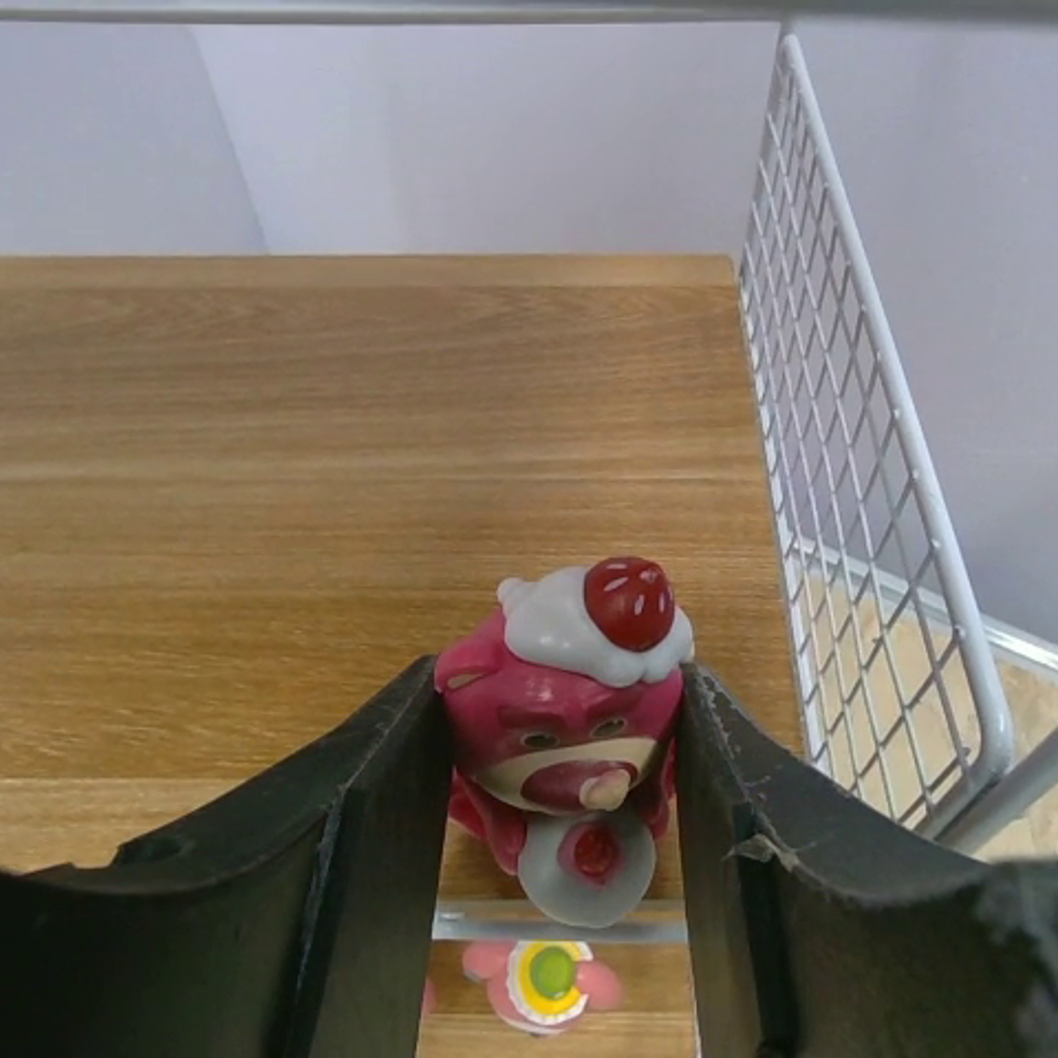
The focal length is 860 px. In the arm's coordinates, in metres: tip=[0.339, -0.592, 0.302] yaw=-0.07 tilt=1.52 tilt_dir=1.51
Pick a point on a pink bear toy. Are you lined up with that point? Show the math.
Pink bear toy: pixel (560, 693)
Going straight down, the gripper lands at: (563, 678)
Offset right in the image ≈ 0.001 m
Offset up in the image ≈ -0.017 m
Image right, in the arm's axes = (cos(yaw), sin(yaw)) = (cos(-0.07), sin(-0.07)) = (0.998, -0.070)
Image up, in the arm's axes = (-sin(yaw), cos(yaw)) = (0.070, 0.998)
Move = offset right * image right + offset up * image up = 0.001 * (0.998, -0.070) + (-0.017) * (0.070, 0.998) = (0.000, -0.017) m
Target = tip + move = (0.339, -0.592) + (0.000, -0.017) = (0.339, -0.609) m
Distance to move = sqrt(0.000^2 + (-0.017)^2) = 0.017 m
Lined up (within 0.02 m)? 0.017 < 0.02, so yes
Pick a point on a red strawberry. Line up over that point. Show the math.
Red strawberry: pixel (629, 600)
Going straight down, the gripper lands at: (563, 678)
Offset right in the image ≈ 0.011 m
Offset up in the image ≈ -0.009 m (measured in the arm's xy plane; from this camera angle, the point appears above the landing spot)
Image right, in the arm's axes = (cos(yaw), sin(yaw)) = (cos(-0.07), sin(-0.07)) = (0.998, -0.070)
Image up, in the arm's axes = (-sin(yaw), cos(yaw)) = (0.070, 0.998)
Move = offset right * image right + offset up * image up = 0.011 * (0.998, -0.070) + (-0.009) * (0.070, 0.998) = (0.010, -0.010) m
Target = tip + move = (0.339, -0.592) + (0.010, -0.010) = (0.349, -0.602) m
Distance to move = sqrt(0.010^2 + (-0.010)^2) = 0.014 m
Lined up already (within 0.02 m)? 0.014 < 0.02, so yes
